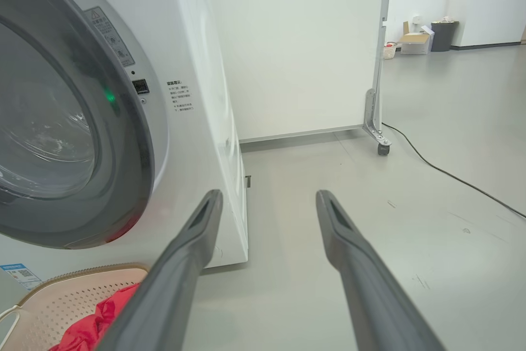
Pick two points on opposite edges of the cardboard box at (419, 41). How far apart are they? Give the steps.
True size ≈ 30.2 cm
Edge pixels: (401, 37), (432, 44)
Size in the image = √((432 − 401)² + (44 − 37)²) = 32 px
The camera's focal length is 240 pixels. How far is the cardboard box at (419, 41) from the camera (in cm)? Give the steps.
Distance = focal length × true size ÷ size in the image = 240 × 30.2 ÷ 32 = 226.5 cm
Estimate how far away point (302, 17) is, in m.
0.773
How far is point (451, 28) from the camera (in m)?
2.281
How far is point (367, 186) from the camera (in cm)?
77.8
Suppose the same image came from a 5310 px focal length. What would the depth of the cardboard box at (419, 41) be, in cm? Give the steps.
Distance = focal length × true size ÷ size in the image = 5310 × 30.2 ÷ 32 = 5011.3 cm
